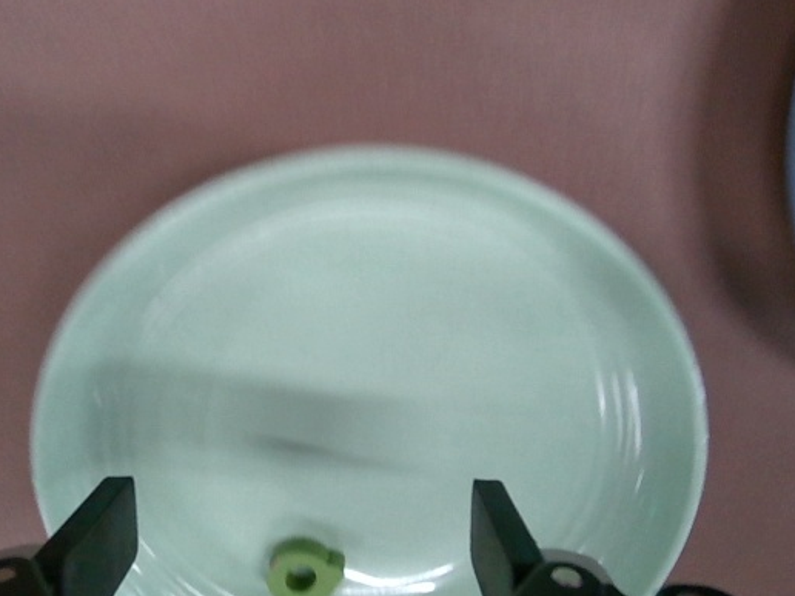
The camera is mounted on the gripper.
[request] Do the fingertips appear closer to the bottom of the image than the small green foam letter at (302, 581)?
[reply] No.
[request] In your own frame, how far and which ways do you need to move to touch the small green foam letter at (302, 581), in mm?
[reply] Shift 3 mm left, 44 mm down and 41 mm forward.
